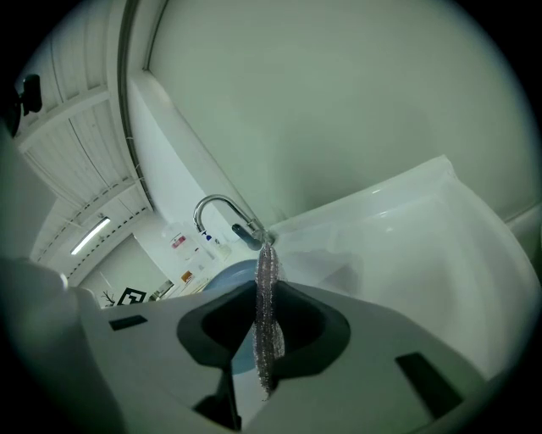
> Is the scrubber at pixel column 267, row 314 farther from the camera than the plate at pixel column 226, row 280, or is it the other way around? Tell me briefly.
That would be the plate.
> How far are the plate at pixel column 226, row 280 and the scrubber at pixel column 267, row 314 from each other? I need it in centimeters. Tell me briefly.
They're about 23.6 centimetres apart.
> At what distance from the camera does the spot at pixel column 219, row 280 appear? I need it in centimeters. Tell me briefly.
Depth: 29.9 centimetres.
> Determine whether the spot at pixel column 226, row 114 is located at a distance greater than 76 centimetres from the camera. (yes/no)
No.
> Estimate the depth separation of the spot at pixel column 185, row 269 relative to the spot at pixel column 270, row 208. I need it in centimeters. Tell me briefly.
Looks like 251.4 centimetres.
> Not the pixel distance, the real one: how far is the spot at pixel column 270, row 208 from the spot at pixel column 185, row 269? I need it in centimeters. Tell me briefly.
Looks like 378.9 centimetres.
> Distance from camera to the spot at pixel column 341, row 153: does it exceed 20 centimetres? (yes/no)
Yes.
